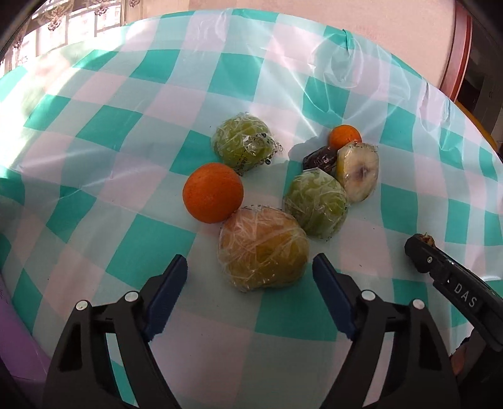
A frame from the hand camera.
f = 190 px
[request] Measured side to side, is the bare orange ball-shaped fruit @ (213, 193) larger than 0.02m? Answer yes or no.
[reply] Yes.
[request] i need the depth for the tablecloth @ (132, 132)
(in metres)
[reply] 0.156m.
[request] Please report the distance between the lens and the bare orange ball-shaped fruit @ (213, 193). (in metres)
[reply] 0.125m.
